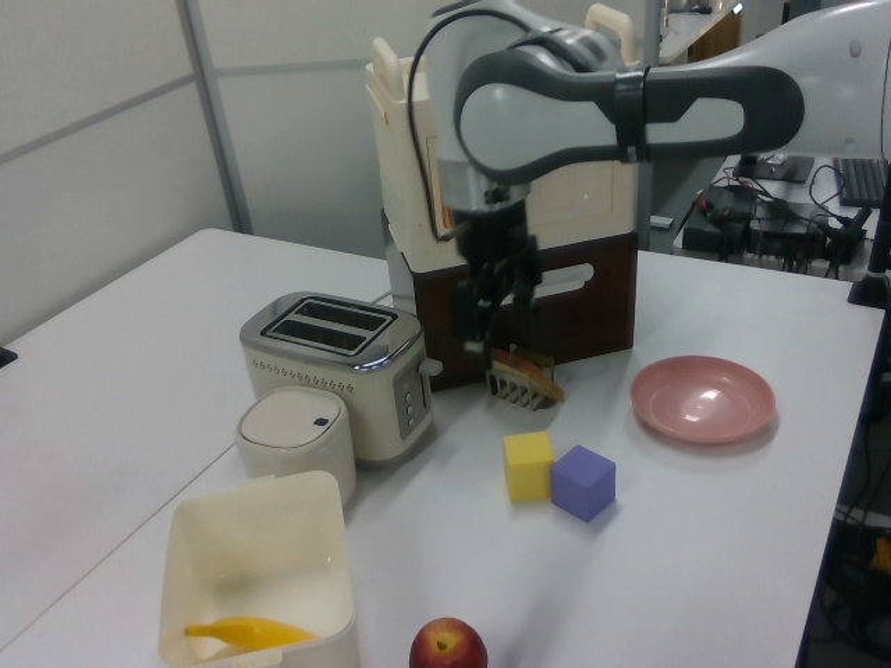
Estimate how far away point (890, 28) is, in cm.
56.3
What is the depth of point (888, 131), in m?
0.577
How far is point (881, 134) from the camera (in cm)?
58.1
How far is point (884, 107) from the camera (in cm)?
56.8
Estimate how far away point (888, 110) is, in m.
0.568
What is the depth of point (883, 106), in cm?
56.8
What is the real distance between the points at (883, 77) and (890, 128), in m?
0.036
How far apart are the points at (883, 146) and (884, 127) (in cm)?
1.9
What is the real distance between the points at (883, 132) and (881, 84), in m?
0.034
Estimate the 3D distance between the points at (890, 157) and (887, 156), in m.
0.004
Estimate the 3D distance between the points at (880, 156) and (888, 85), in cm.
6.0
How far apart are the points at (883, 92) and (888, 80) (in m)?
0.008
